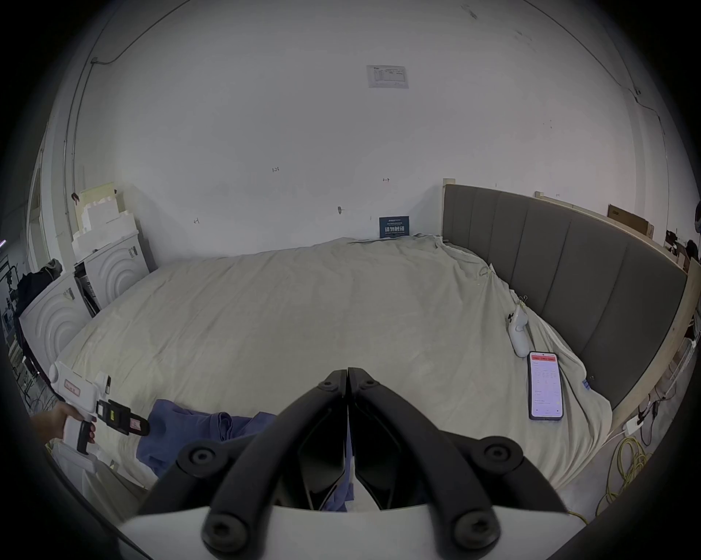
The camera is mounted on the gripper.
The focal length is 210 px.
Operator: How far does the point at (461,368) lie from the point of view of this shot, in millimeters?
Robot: roughly 349mm
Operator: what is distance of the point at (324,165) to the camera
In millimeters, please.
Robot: roughly 1010mm
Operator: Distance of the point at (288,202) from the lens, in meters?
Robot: roughly 1.097m
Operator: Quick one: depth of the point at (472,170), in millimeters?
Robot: roughly 997mm
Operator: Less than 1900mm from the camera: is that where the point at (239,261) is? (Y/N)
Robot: Y
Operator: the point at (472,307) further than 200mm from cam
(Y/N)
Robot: Y
